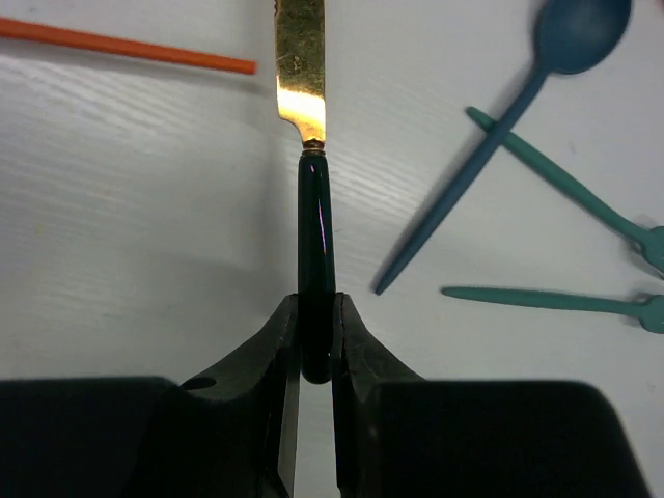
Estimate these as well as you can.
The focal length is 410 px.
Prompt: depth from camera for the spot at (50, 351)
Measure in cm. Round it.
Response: 15 cm

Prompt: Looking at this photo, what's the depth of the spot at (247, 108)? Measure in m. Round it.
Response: 0.15 m

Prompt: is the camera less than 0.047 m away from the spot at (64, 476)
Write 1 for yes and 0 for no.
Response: 1

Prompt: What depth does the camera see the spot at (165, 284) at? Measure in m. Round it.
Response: 0.16 m

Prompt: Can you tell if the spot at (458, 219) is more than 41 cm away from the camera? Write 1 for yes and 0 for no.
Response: 0

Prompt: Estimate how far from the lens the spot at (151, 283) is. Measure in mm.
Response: 156 mm

